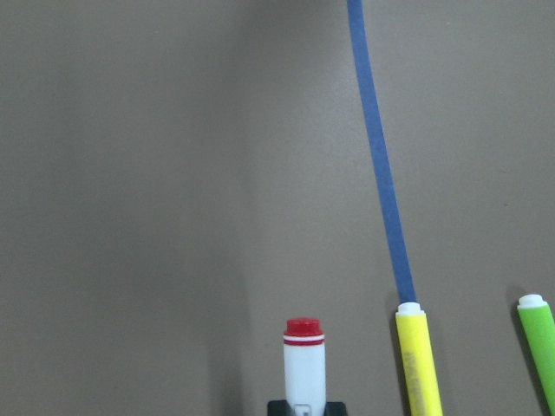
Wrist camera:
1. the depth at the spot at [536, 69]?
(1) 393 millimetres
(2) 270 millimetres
(2)
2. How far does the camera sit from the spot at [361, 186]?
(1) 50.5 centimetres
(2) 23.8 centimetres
(2)
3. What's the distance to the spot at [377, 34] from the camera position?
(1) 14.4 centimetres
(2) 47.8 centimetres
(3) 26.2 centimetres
(3)
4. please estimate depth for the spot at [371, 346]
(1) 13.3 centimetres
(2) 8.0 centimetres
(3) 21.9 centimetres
(3)
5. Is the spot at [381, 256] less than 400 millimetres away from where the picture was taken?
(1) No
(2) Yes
(2)
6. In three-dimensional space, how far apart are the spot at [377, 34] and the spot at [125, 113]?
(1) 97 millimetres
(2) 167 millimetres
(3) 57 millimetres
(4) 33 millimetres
(2)
